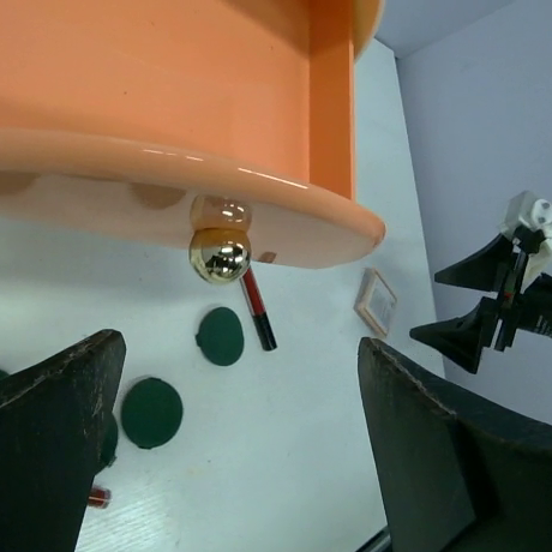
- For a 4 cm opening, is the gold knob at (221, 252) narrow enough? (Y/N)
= Y
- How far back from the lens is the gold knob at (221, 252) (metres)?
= 0.164
